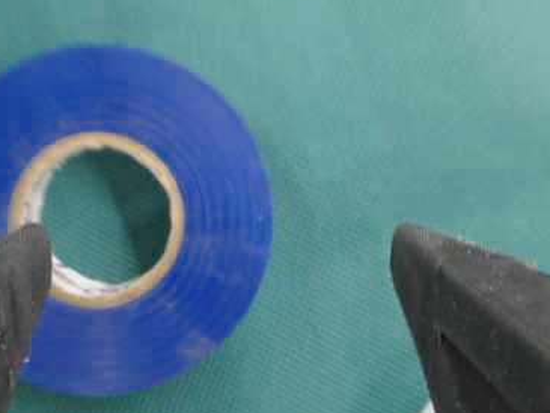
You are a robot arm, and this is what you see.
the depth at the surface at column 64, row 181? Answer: 8.8 inches.
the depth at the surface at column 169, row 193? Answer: 8.1 inches.
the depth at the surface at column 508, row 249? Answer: 9.0 inches.
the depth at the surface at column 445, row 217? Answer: 8.9 inches.
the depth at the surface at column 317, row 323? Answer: 8.9 inches.
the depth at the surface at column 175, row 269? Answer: 8.1 inches.
